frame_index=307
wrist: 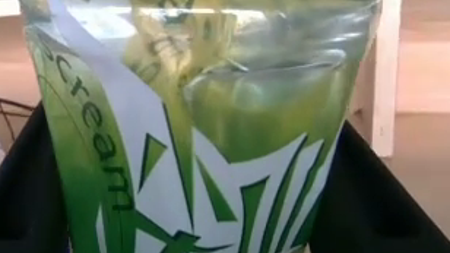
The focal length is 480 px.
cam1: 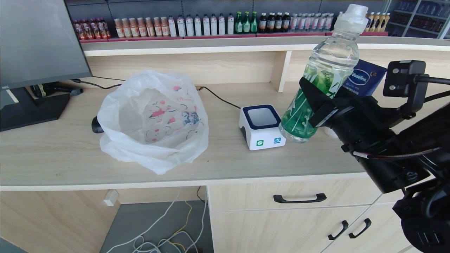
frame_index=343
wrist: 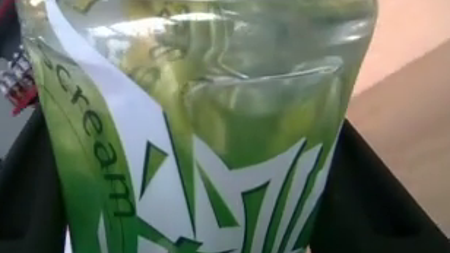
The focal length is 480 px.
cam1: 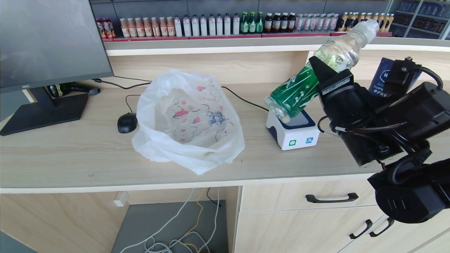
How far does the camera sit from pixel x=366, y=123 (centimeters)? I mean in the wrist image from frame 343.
About 49.8 centimetres
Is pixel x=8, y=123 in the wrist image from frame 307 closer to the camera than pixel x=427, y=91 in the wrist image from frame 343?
No
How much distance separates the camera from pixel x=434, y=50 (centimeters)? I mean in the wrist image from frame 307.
About 52.4 centimetres
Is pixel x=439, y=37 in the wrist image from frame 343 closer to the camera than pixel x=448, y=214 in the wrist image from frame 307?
No
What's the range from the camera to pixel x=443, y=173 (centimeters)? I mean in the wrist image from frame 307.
About 45.0 centimetres
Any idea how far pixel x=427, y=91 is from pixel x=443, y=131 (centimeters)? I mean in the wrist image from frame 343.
About 6.7 centimetres
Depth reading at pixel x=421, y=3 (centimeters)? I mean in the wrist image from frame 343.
About 49.1 centimetres
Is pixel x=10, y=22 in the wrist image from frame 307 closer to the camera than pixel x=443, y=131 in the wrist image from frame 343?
No
